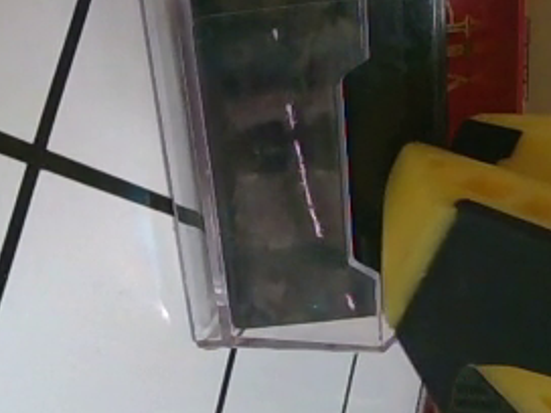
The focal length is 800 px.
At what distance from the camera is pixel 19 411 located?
164 millimetres

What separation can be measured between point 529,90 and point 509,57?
0.037 metres

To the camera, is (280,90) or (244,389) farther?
(244,389)

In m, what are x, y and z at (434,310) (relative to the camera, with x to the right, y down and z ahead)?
(0.031, 0.020, 0.167)

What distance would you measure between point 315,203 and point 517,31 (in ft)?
0.231

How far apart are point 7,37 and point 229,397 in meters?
0.137

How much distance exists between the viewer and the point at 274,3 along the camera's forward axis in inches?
6.78

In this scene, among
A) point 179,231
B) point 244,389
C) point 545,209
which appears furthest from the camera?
point 244,389

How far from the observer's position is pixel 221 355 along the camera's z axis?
0.234 metres

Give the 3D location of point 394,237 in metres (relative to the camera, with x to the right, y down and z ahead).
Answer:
(0.025, 0.006, 0.178)

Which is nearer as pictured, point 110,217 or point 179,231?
point 110,217

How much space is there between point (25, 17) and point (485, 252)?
0.097 metres

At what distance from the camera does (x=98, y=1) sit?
16.2cm

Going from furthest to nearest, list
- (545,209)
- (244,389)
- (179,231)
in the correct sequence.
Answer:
(244,389) > (179,231) > (545,209)

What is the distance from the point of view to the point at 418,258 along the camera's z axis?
0.166 m

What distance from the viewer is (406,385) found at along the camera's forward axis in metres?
0.393

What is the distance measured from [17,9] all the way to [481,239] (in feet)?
0.317

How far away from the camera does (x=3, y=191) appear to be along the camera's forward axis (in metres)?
0.149

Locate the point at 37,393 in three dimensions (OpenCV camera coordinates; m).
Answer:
(-0.050, 0.039, 0.168)

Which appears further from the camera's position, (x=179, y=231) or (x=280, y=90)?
(x=179, y=231)

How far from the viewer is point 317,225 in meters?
0.195

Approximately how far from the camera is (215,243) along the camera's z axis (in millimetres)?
202

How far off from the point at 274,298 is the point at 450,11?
0.084 m
